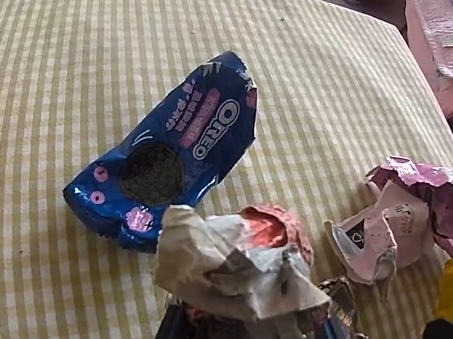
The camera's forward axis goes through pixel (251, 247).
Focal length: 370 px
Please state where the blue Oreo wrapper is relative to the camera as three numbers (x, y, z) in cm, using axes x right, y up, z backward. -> (-3.7, 4.0, -19.3)
